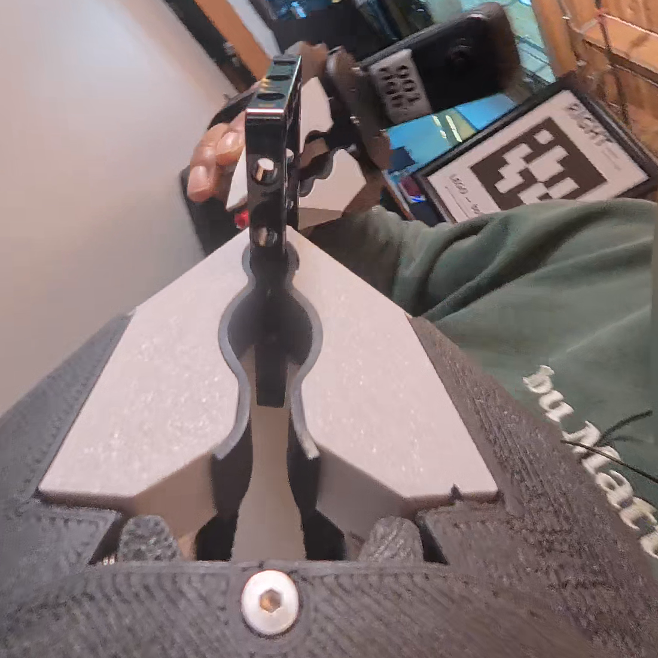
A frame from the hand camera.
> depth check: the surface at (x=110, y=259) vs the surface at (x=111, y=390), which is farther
the surface at (x=110, y=259)
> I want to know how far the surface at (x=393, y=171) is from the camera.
3.952 meters
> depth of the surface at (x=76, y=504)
0.063 meters
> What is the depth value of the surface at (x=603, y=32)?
4.676 meters
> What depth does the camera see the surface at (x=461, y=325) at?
0.383 meters
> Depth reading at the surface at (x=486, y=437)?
0.078 meters
